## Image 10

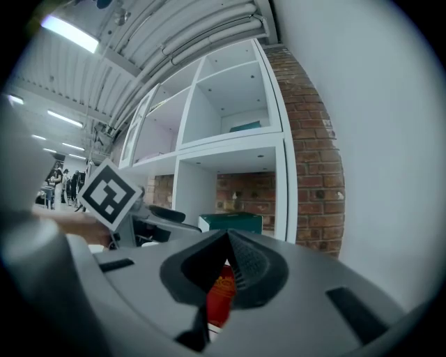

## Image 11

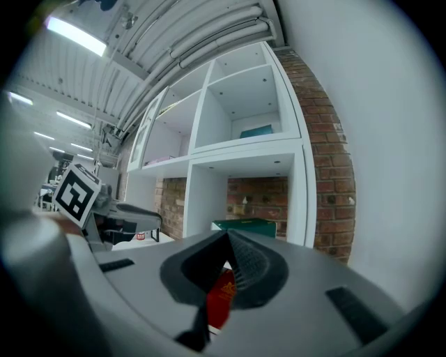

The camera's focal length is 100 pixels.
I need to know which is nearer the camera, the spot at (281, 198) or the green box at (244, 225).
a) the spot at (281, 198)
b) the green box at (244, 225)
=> b
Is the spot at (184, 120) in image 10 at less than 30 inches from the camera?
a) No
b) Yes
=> b
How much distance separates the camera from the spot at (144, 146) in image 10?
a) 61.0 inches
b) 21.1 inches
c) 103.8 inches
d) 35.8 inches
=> b
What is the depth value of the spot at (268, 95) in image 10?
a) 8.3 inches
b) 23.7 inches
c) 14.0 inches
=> a
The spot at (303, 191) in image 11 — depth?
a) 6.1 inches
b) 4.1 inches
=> a
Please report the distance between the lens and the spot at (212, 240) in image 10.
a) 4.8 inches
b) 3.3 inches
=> b
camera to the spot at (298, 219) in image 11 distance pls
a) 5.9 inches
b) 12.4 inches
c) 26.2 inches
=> a
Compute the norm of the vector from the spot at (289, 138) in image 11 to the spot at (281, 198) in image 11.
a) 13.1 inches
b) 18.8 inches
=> a
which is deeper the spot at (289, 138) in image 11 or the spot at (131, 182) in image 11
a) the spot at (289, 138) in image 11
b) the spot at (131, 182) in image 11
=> b
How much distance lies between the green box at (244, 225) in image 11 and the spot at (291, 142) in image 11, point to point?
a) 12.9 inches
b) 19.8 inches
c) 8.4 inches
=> c
